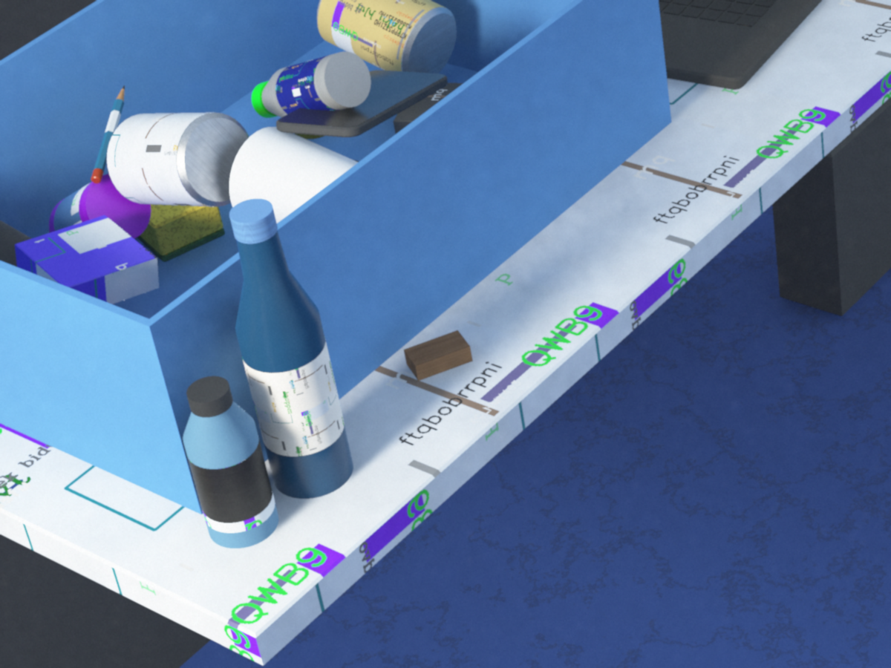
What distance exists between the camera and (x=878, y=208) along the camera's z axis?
3215 mm

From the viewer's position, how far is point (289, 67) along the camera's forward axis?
1.863 meters

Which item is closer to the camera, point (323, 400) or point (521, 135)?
point (323, 400)

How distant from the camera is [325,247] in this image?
1.698m

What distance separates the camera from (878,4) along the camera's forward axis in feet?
6.996

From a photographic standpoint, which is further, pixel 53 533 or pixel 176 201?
pixel 176 201

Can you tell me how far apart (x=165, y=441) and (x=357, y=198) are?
9.13 inches

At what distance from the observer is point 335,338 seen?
5.701ft

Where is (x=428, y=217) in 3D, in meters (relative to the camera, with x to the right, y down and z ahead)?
(-0.013, -0.090, 1.785)

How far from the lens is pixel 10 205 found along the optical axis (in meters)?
1.977

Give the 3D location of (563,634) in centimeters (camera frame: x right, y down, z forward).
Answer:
(14.3, 36.5, 279.3)

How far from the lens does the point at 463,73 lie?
213.9 cm

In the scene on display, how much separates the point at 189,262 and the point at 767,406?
132.5cm

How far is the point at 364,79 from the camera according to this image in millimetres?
1829

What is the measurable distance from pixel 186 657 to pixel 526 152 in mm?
1198

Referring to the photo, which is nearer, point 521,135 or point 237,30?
point 521,135

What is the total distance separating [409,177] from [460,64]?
41.8 centimetres
